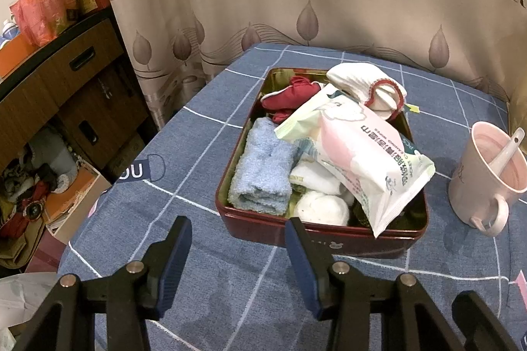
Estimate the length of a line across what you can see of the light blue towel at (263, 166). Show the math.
Actual span ≈ 4.9 cm
Edges: (239, 159), (289, 174)
Apparent span = √((289 - 239)² + (174 - 159)²) = 52 px
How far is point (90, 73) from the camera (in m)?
0.580
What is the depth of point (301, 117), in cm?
18.6
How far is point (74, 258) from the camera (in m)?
0.210
